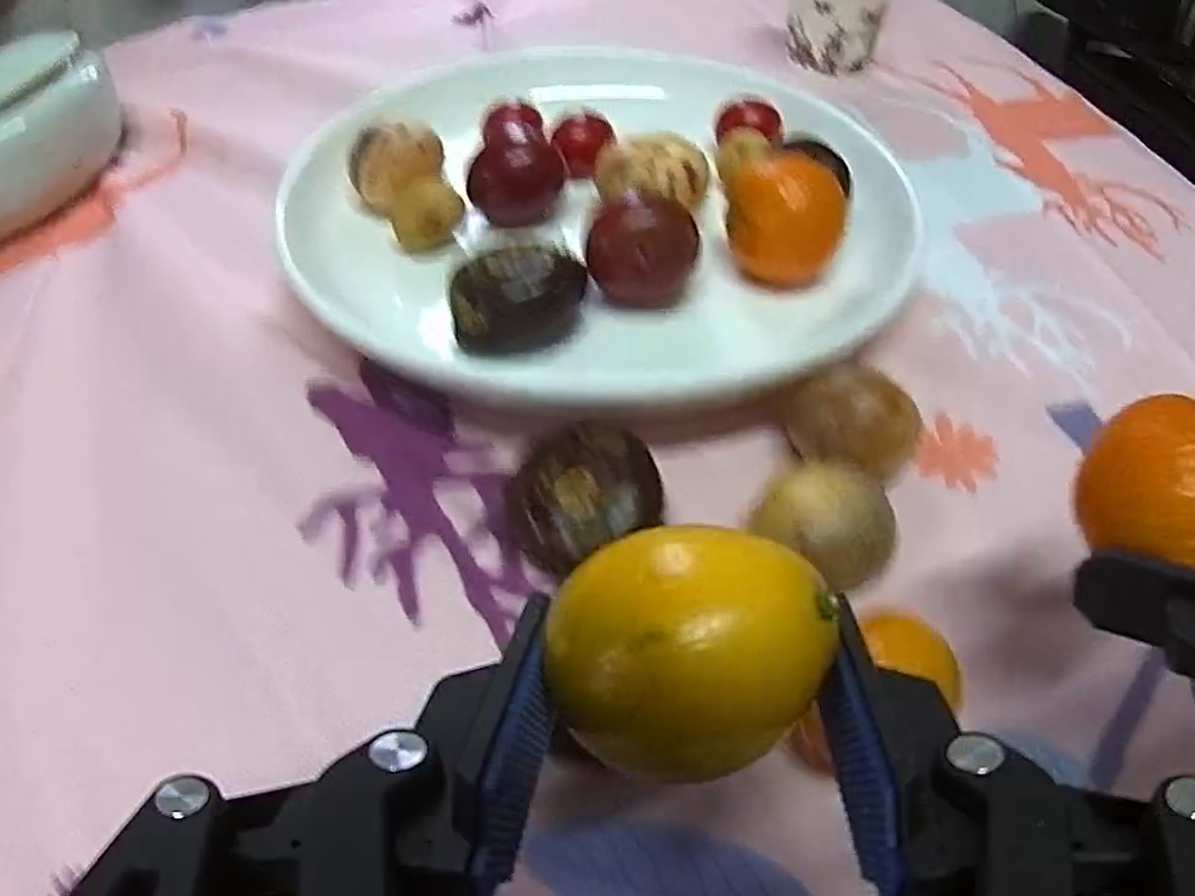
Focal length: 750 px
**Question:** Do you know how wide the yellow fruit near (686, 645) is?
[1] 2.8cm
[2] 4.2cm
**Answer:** 2

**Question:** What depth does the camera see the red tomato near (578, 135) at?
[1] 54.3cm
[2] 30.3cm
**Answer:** 2

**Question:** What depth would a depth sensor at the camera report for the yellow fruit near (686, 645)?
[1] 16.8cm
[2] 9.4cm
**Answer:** 2

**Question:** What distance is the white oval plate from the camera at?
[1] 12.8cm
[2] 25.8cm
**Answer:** 2

